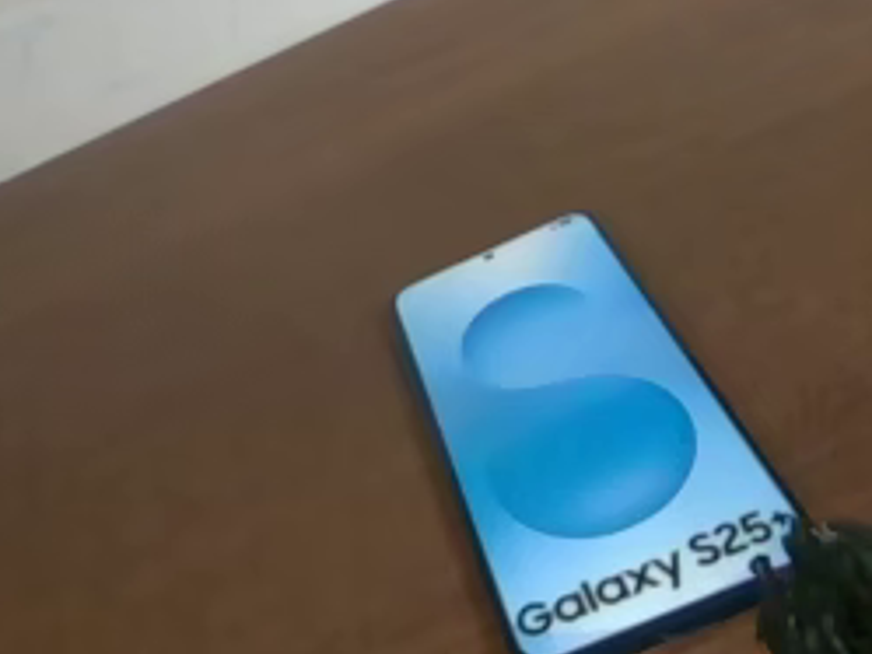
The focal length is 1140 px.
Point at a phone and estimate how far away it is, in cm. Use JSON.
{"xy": [632, 505], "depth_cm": 29.3}
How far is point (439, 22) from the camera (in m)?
0.58
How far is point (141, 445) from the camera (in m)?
0.40
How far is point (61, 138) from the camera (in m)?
0.64
